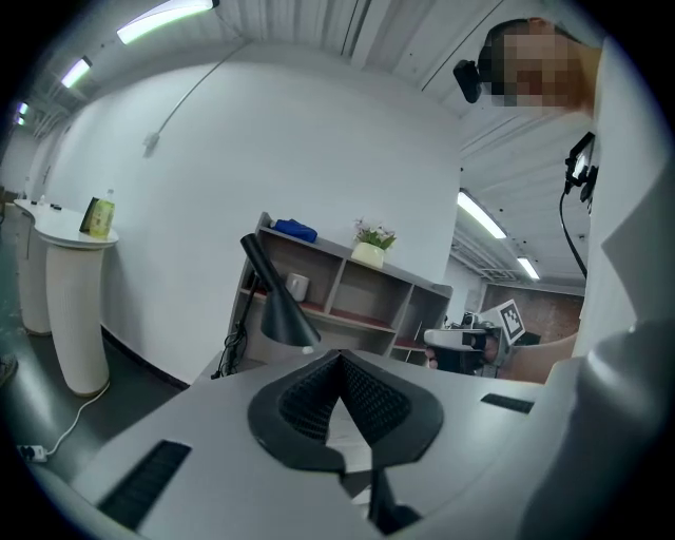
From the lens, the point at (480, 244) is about 303 centimetres away.
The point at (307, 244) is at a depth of 52 centimetres.
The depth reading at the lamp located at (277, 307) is 35 centimetres.
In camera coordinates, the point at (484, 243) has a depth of 296 centimetres.
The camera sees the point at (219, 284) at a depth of 62 centimetres.
